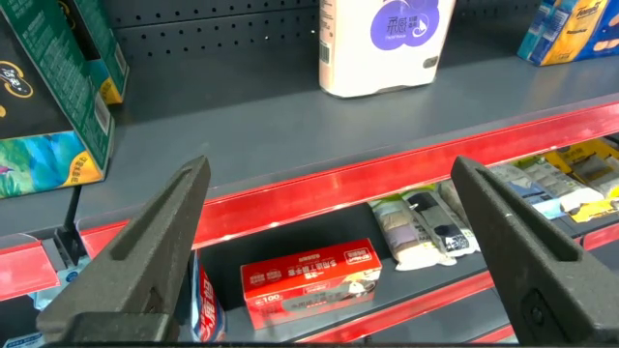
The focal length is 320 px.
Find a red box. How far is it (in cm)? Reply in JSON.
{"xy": [308, 283], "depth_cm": 52.9}
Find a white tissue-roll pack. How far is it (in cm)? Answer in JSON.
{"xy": [381, 34], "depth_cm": 33.9}
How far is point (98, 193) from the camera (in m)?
0.274
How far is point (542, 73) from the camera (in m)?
0.430
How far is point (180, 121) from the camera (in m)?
0.357
